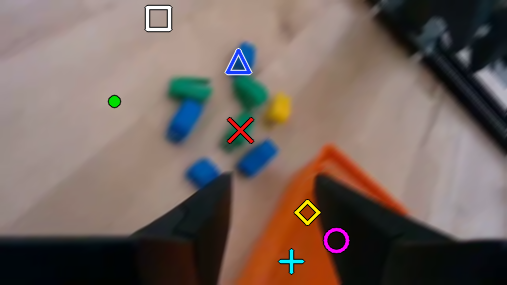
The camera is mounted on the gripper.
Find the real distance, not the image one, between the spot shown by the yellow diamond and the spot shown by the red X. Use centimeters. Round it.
11 cm
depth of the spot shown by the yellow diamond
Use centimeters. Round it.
26 cm
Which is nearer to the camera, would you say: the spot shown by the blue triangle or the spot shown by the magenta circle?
the spot shown by the magenta circle
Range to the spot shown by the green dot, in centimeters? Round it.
21 cm
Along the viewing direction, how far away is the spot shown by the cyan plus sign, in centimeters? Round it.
24 cm
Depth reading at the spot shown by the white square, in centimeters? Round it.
25 cm
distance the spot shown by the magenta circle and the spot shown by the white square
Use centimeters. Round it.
26 cm
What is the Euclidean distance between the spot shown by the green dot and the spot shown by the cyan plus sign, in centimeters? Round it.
21 cm
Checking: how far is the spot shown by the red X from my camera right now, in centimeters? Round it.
23 cm
